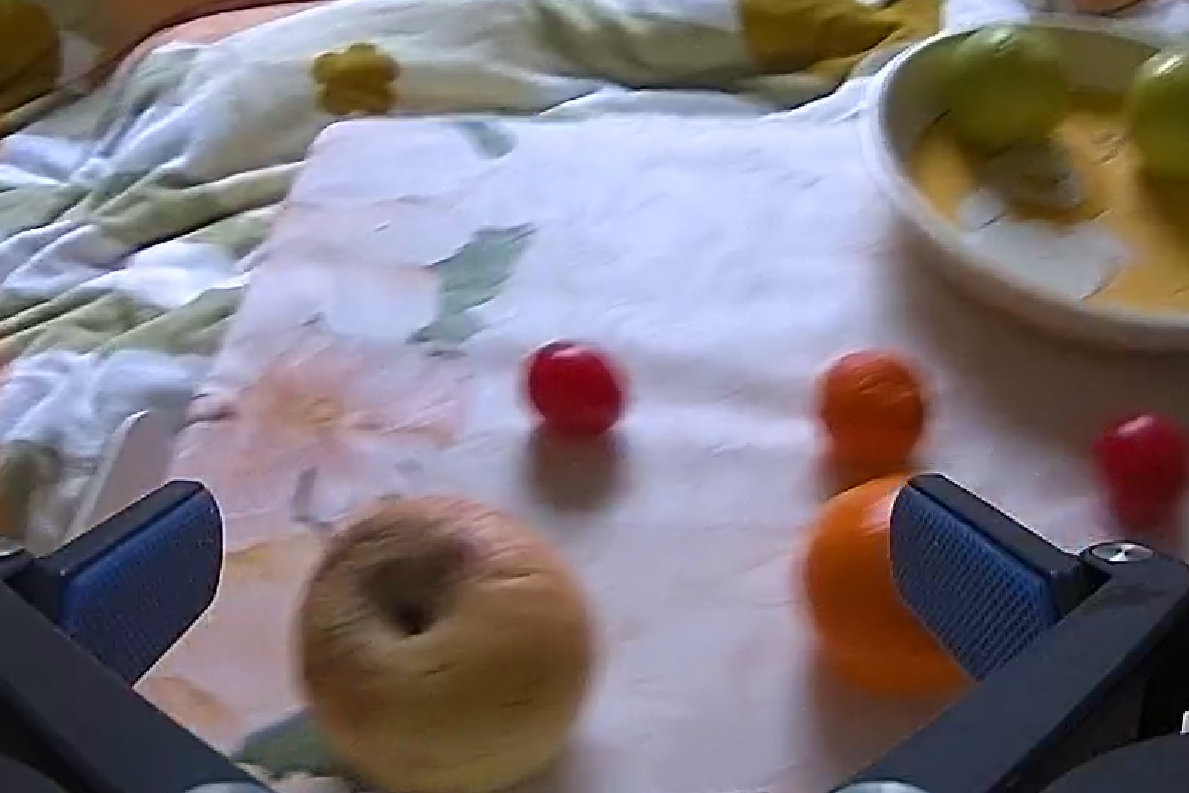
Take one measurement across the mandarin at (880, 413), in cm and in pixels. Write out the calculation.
Actual size ≈ 3.2 cm
Edges: (818, 426), (929, 403)
Size in pixels = √((929 - 818)² + (426 - 403)²) = 113 px
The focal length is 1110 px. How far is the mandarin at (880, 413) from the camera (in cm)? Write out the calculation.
Distance from the camera = focal length × actual size / size in pixels = 1110 × 3.2 / 113 = 31.4 cm
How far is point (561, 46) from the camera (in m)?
0.816
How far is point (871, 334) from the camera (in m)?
0.353
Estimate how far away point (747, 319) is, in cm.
36.3
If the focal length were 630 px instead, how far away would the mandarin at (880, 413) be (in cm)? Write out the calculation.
Distance from the camera = focal length × actual size / size in pixels = 630 × 3.2 / 113 = 17.8 cm
